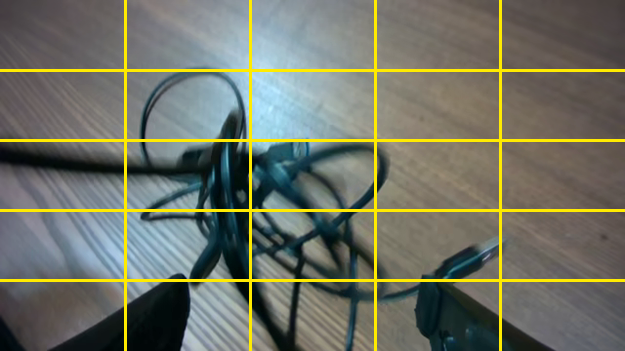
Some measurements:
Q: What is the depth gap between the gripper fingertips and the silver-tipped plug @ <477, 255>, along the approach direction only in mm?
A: It's 116 millimetres.
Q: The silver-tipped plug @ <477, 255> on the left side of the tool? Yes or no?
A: No.
